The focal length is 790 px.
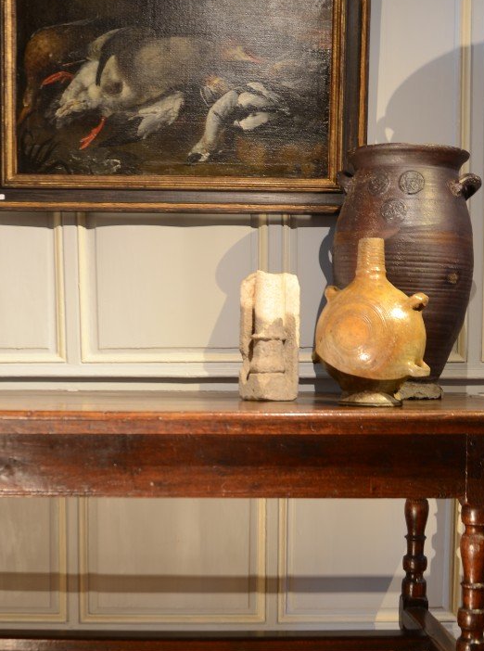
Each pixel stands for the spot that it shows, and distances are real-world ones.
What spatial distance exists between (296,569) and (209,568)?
1.13 ft

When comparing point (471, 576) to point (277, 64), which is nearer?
point (471, 576)

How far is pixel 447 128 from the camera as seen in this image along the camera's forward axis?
10.3 feet

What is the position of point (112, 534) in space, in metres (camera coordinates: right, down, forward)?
(-0.51, 0.82, 3.04)

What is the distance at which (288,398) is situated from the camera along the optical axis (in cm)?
249

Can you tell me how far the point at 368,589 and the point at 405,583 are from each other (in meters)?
0.19

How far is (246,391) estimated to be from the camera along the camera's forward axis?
2518mm

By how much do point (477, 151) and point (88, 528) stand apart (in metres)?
2.09

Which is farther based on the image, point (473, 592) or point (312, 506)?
point (312, 506)

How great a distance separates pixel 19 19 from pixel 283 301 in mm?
1498

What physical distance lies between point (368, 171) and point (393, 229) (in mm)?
243

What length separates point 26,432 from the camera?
2.17 metres

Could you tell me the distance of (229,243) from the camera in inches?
121

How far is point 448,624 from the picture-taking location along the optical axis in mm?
3135

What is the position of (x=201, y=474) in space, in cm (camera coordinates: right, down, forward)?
(-12, 43, 225)

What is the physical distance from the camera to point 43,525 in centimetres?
302

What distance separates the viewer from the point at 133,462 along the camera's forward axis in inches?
88.4

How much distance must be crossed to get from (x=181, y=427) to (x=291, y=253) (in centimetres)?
115

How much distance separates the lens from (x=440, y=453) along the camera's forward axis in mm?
2311

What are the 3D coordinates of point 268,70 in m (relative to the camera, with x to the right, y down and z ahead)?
(0.10, -0.96, 3.03)
